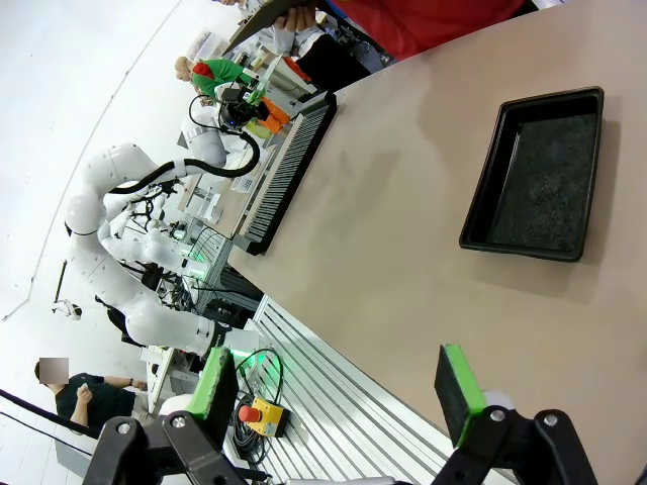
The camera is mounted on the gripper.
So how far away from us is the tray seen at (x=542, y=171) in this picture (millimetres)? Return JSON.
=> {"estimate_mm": 320}
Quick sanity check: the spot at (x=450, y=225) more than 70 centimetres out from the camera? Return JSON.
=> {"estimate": false}
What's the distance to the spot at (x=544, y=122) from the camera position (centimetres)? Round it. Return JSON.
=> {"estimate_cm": 34}
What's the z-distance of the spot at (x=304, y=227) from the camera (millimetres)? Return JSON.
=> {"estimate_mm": 771}
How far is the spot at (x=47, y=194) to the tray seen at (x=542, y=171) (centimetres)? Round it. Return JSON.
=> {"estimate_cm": 583}
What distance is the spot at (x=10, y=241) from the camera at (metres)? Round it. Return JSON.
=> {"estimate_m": 3.96}
